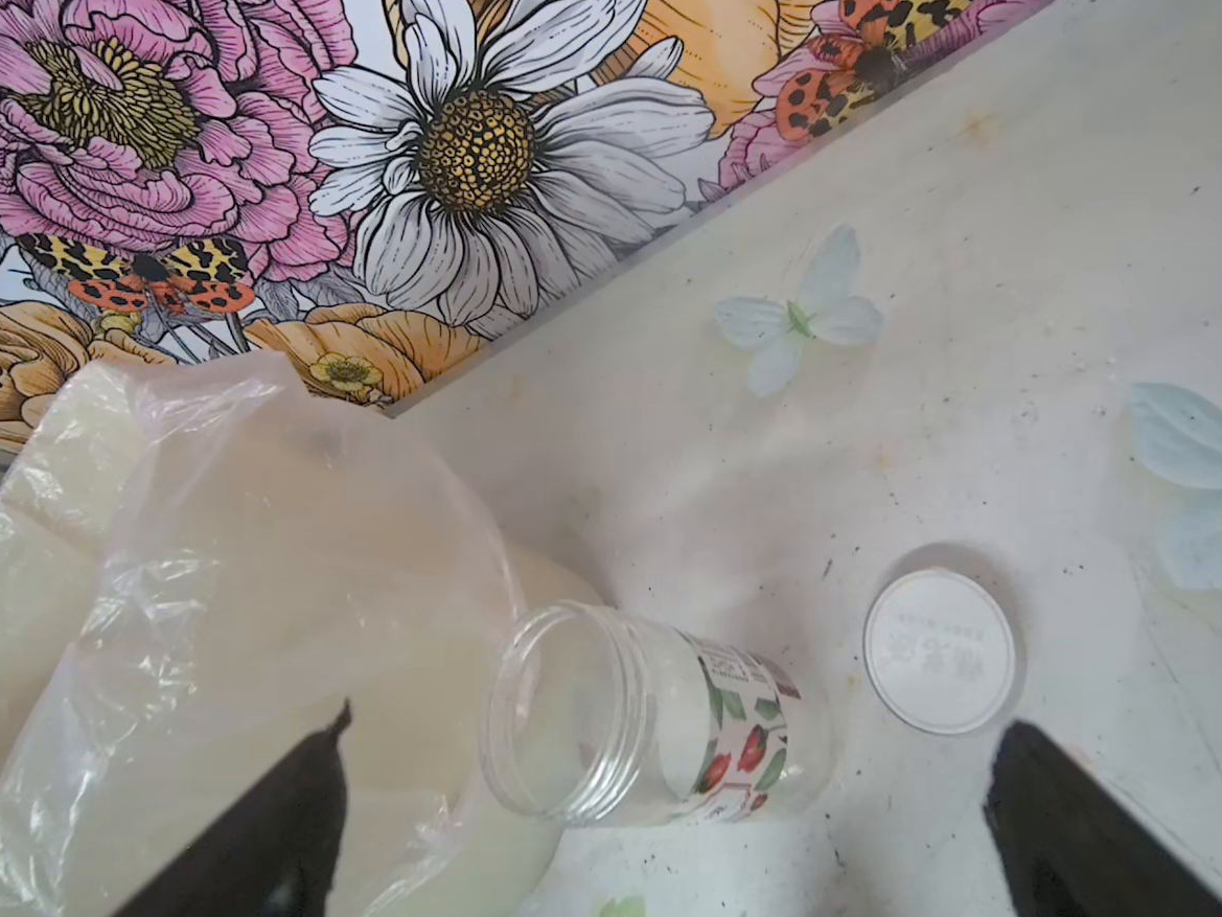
Prompt: How far are the lid at (942, 651) and the small jar at (642, 726) from each other in inches?
Response: 6.1

Prompt: I'd like the distance from the camera to the small jar at (642, 726). Report lengths in inches.
Response: 8.9

Prompt: What distance separates the lid at (942, 651) from the camera in inches?
Response: 12.1

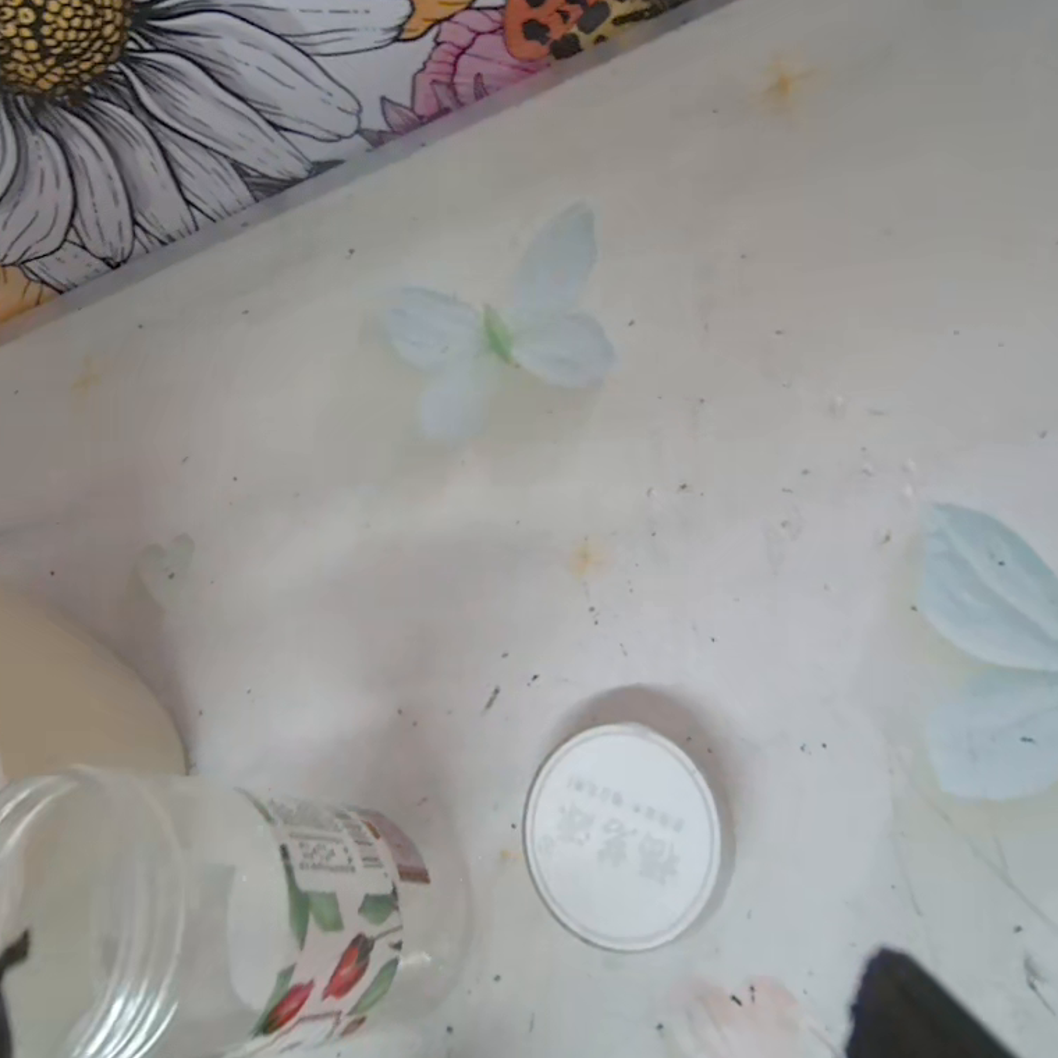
Prompt: How far are the labelled jar at (229, 920) and the white lid at (618, 822) from each other in inches?
Response: 5.3

Prompt: I'd like the distance from the camera to the white lid at (618, 822). Report lengths in inches.
Response: 11.9

Prompt: What distance separates the labelled jar at (229, 920) from the camera in inches?
Response: 8.7

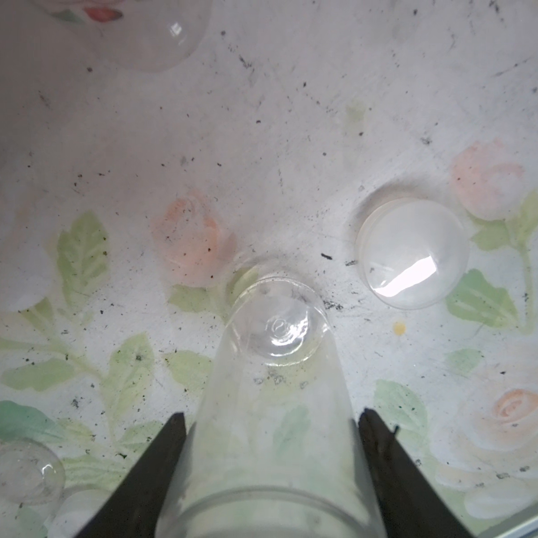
Prompt: I'd like the distance from the camera to the round translucent lid at (412, 240). Report lengths in inches.
Response: 6.6

